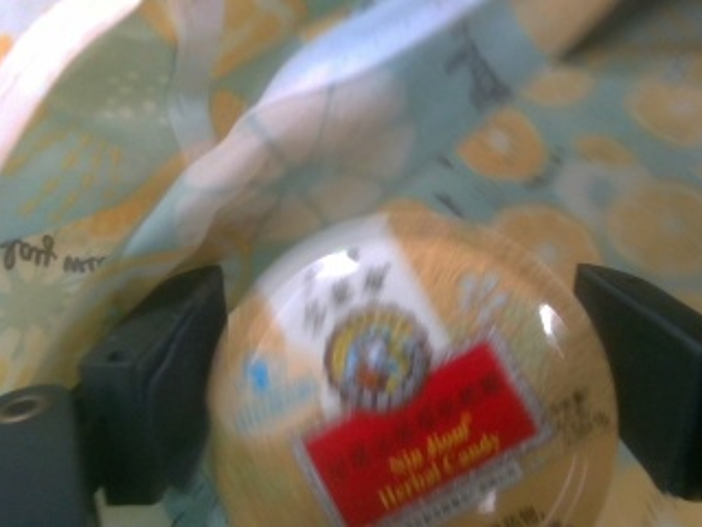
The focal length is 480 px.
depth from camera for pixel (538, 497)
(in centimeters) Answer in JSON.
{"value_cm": 6.6}
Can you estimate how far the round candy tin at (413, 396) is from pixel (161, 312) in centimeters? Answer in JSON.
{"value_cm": 4.1}
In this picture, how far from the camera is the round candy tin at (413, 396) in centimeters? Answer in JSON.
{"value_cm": 6.6}
